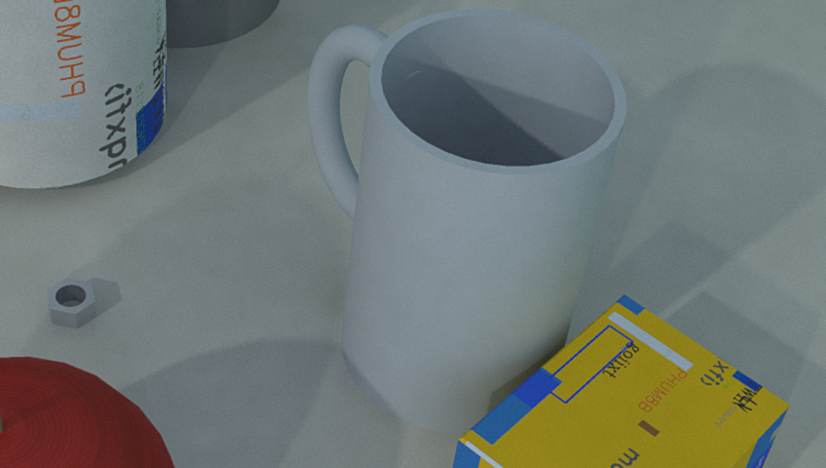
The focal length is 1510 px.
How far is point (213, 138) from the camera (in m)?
0.50
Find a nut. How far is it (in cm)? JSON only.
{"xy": [70, 293], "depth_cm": 44.5}
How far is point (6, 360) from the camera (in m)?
0.34
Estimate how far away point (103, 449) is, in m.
0.33
